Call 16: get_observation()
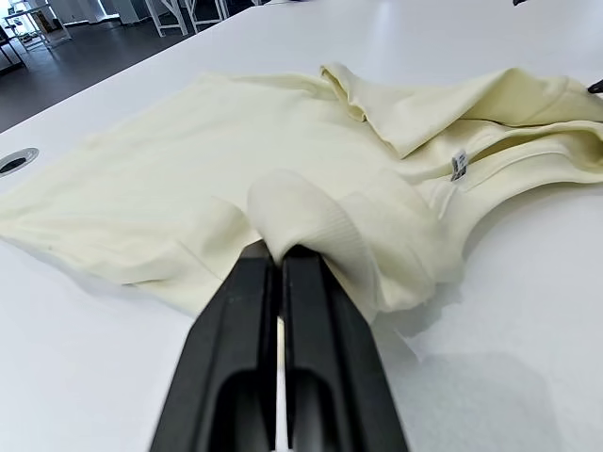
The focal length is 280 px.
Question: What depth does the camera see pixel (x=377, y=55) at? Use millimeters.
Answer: ~422mm

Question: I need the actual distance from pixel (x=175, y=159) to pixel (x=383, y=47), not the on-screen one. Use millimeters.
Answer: ~369mm

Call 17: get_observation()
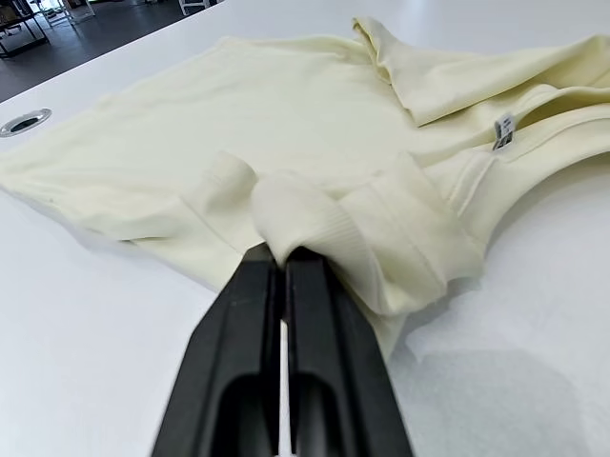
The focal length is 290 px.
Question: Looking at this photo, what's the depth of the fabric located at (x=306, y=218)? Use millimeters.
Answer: ~77mm

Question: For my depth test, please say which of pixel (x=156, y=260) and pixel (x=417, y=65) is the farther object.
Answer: pixel (x=417, y=65)

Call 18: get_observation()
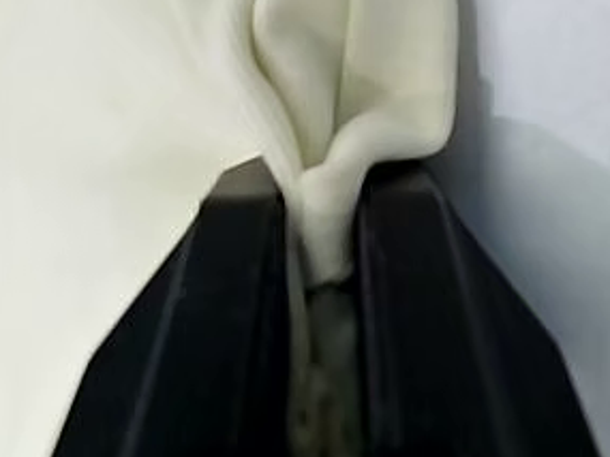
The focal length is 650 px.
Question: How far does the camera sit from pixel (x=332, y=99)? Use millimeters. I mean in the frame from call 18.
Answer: ~87mm

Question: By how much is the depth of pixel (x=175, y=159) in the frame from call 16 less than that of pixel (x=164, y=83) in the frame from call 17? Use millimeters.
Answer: 60mm

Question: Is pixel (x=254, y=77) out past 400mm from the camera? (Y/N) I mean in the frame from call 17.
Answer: N

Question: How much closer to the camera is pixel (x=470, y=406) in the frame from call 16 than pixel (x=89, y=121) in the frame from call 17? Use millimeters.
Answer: 184mm

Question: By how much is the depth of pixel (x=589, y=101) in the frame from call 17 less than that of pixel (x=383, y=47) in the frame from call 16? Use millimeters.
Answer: 263mm

